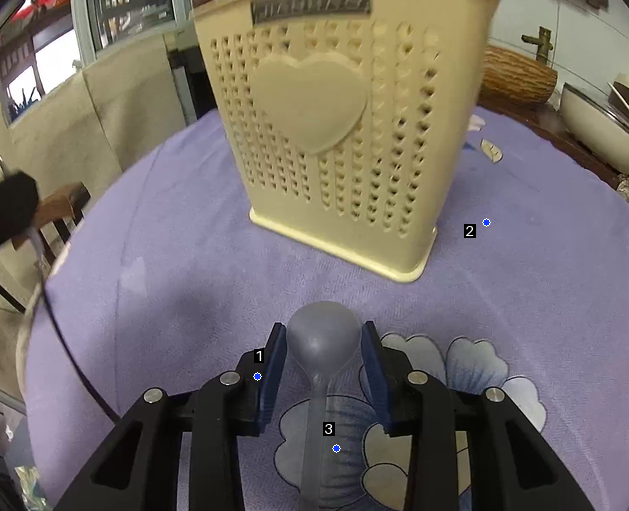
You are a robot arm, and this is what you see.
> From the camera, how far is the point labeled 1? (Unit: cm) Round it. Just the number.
8
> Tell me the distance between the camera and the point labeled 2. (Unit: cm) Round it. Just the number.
18
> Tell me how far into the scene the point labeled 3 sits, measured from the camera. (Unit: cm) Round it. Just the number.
10
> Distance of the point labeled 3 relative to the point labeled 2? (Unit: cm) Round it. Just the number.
19
